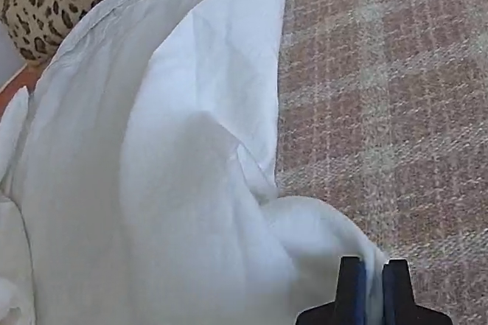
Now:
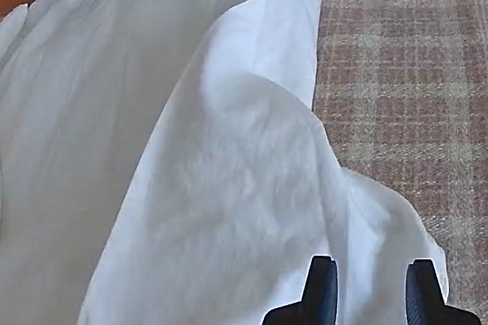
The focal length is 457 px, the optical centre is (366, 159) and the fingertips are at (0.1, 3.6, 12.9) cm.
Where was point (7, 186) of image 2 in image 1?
[37, 274]
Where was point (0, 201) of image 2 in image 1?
[31, 294]
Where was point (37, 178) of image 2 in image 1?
[62, 258]
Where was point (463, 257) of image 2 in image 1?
out of view
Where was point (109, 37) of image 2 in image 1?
[102, 93]
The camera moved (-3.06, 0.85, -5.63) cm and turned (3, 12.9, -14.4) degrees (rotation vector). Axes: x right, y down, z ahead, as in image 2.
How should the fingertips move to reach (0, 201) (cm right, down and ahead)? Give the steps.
In image 1: (31, 294)
Lens distortion: too large to triangulate
Depth by eye ≈ 20.6 cm
Right of the camera ≈ -21.8 cm
Down from the camera ≈ 2.5 cm
Offset = (right, down, depth) - fingertips = (-21.8, 2.5, 20.6) - (0.1, 3.6, 12.9) = (-21.9, -1.1, 7.7) cm
Between the fingers? no
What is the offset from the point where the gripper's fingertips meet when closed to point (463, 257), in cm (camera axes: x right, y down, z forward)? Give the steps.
In image 1: out of view, so can't triangulate
Depth by eye ≈ 18.3 cm
Right of the camera ≈ 4.0 cm
Down from the camera ≈ 4.1 cm
Offset = (right, down, depth) - fingertips = (4.0, 4.1, 18.3) - (0.1, 3.6, 12.9) = (3.9, 0.5, 5.4) cm
Between the fingers? no
